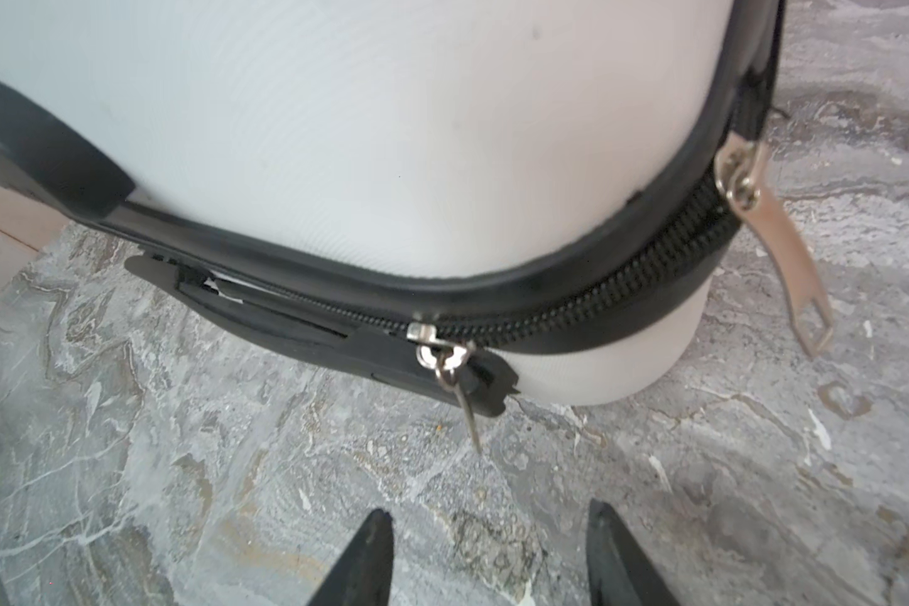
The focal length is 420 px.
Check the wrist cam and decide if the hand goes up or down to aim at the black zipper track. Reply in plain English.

Camera frame says up.

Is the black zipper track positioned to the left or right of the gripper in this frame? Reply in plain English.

Right, that's it.

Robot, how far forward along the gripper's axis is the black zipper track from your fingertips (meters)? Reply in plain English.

Close to 0.013m.

